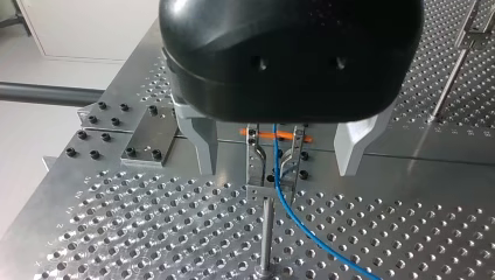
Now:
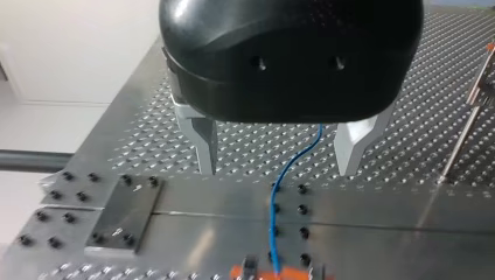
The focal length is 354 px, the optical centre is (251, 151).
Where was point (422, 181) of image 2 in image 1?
[413, 120]
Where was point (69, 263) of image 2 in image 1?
[109, 169]
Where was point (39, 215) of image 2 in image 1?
[80, 134]
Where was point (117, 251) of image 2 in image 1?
[147, 162]
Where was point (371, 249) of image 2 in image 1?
[361, 170]
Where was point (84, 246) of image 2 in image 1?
[120, 158]
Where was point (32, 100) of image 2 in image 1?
[55, 57]
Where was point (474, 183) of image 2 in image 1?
[461, 123]
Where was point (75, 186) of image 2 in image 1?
[109, 113]
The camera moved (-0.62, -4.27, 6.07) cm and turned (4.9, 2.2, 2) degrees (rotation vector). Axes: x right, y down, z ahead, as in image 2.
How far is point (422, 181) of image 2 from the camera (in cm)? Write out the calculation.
Match in image 1: (413, 120)
Lens distortion: small
Without the rotation = (413, 120) rotated by (-4.9, -2.2, -2) degrees = (396, 145)
Shift in y = 145 − 181 = -36 px
Pixels from centre = 145 − 151 = -6 px
Depth = (focal length × move down − pixels from centre × move ahead) ÷ shift = (354 × (-4.27) − (-6) × 6.07) ÷ (-36) = (-1511.58 − (-36.42)) ÷ (-36) = -1475.16 ÷ (-36) = 41.0 cm
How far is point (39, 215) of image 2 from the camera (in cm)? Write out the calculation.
Match in image 1: (80, 134)
Lens distortion: small
Without the rotation = (80, 134) rotated by (-4.9, -2.2, -2) degrees = (63, 171)
Shift in y = 171 − 215 = -44 px
Pixels from centre = 171 − 151 = 20 px
Depth = (focal length × move down − pixels from centre × move ahead) ÷ shift = (354 × (-4.27) − 20 × 6.07) ÷ (-44) = (-1511.58 − 121.4) ÷ (-44) = -1632.98 ÷ (-44) = 37.1 cm
